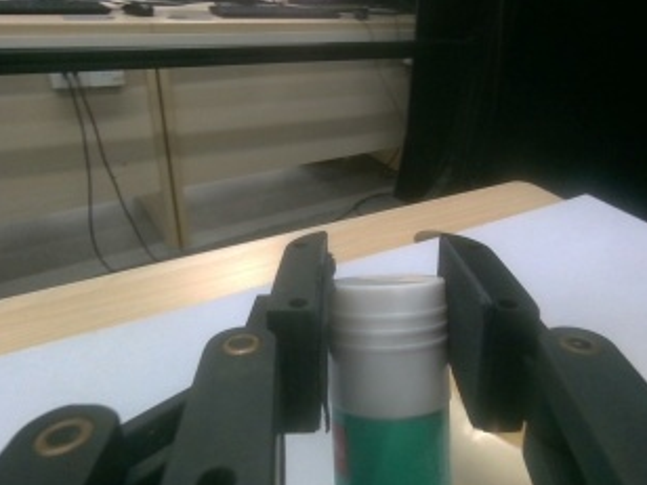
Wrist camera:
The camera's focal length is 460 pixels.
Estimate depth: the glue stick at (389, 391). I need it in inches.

Around 3.4 in

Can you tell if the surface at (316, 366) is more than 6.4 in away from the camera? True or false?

False

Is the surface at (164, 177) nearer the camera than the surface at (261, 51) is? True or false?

False

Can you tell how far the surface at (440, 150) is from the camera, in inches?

Around 63.4 in

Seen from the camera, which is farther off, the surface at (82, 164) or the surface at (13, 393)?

The surface at (82, 164)

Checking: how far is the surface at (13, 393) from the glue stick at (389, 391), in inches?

Around 11.8 in

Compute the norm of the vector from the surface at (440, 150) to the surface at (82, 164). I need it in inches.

Around 44.6 in

